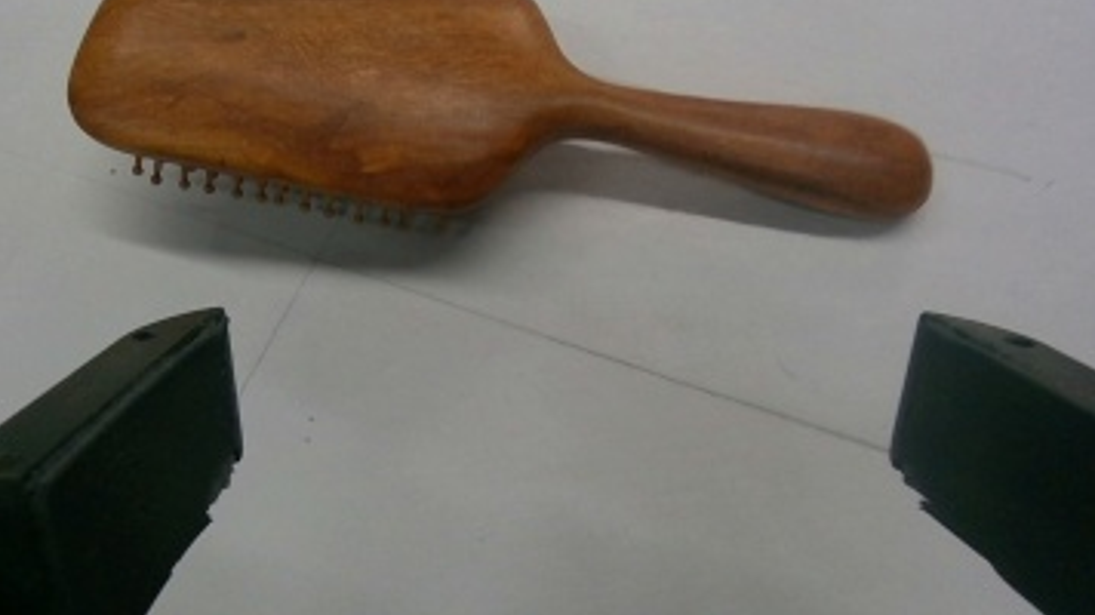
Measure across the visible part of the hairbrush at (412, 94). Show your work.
True size ≈ 23.6 cm
Edge pixels: (83, 34), (930, 190)
Apparent size = sqrt((930 - 83)^2 + (190 - 34)^2) = 861 px
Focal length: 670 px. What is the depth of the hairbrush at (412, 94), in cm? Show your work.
Distance = focal length * true size / apparent size = 670 * 23.6 / 861 = 18.4 cm
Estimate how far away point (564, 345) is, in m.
0.187
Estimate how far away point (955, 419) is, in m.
0.082
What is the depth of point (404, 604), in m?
0.165
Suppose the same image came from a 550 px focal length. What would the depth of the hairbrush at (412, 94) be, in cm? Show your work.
Distance = focal length * true size / apparent size = 550 * 23.6 / 861 = 15.1 cm
